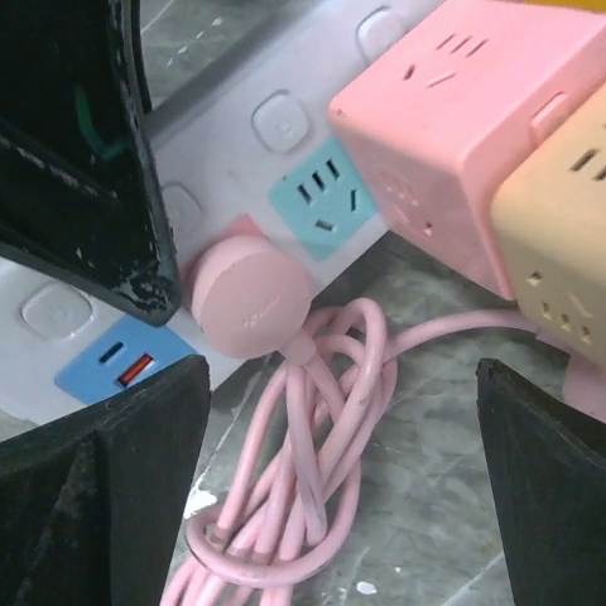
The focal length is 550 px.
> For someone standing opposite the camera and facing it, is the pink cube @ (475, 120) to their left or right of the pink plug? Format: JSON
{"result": "left"}
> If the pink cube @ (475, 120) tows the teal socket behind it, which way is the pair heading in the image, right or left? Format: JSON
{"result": "right"}
